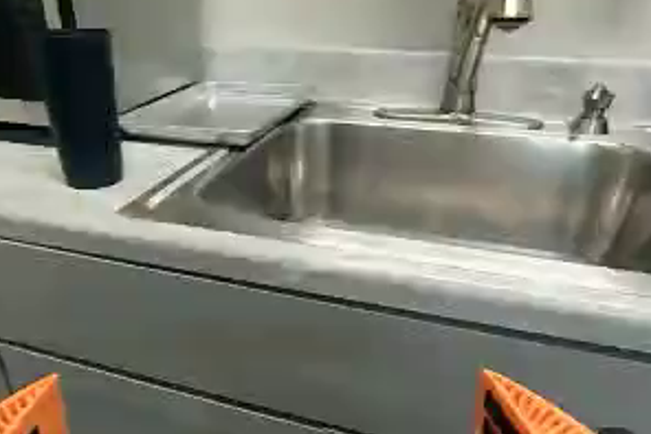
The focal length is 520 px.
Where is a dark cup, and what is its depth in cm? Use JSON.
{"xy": [78, 60], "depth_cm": 54.0}
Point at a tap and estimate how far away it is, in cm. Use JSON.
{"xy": [590, 122], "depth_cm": 78.2}
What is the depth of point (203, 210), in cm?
56.1
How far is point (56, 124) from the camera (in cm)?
58.4
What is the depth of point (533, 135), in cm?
78.9
